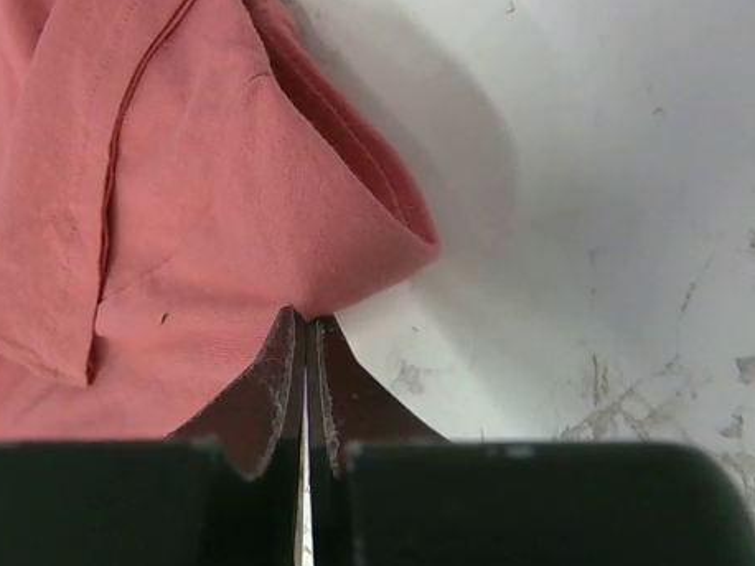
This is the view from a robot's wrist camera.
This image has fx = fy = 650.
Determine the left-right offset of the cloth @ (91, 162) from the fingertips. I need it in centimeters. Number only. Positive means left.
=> 7.3
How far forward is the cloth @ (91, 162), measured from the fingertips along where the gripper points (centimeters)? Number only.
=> 7.8
